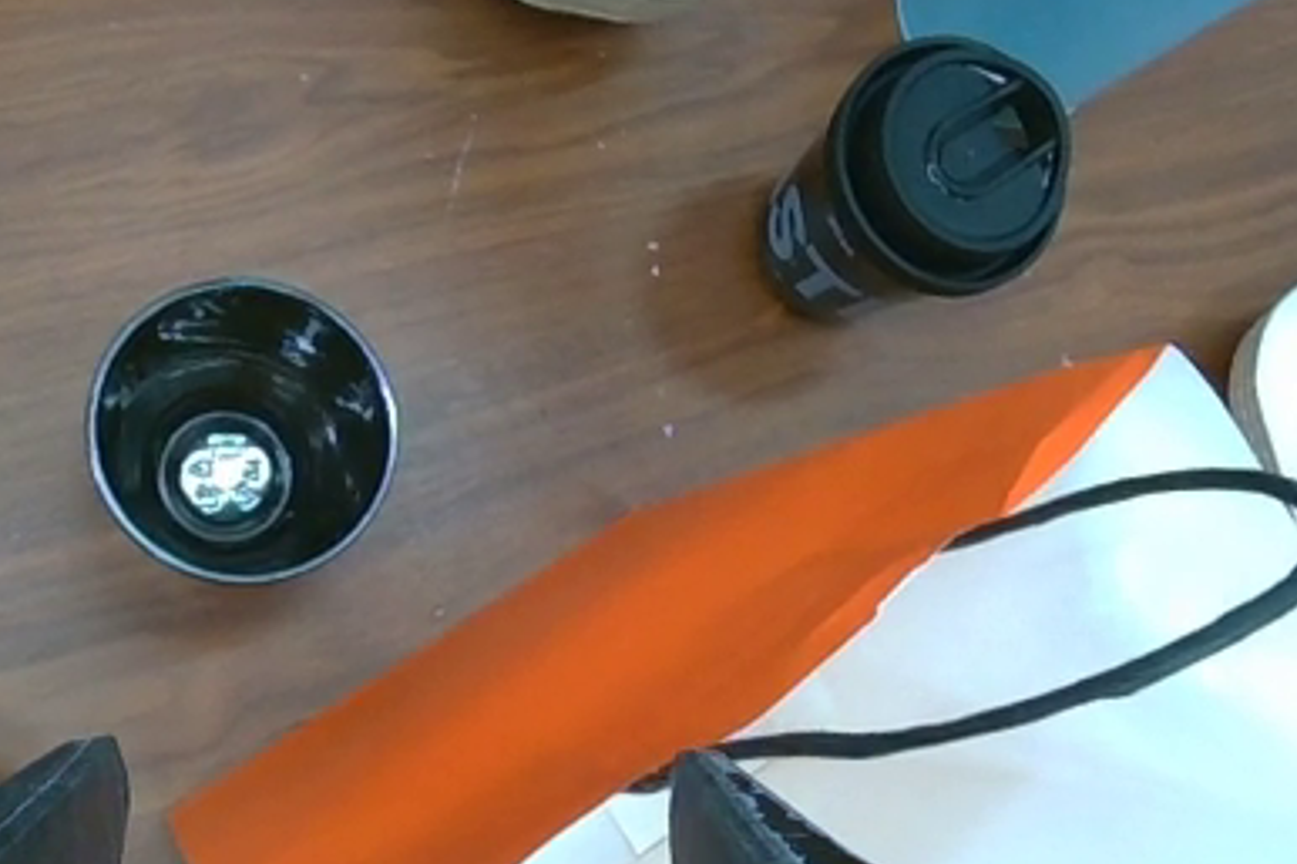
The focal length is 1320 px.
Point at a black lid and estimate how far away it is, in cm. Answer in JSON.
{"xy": [955, 142], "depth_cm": 43.5}
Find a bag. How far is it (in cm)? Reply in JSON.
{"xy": [1157, 798], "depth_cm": 25.2}
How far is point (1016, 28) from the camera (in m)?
0.513
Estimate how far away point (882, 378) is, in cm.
54.1
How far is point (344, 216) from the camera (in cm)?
49.3
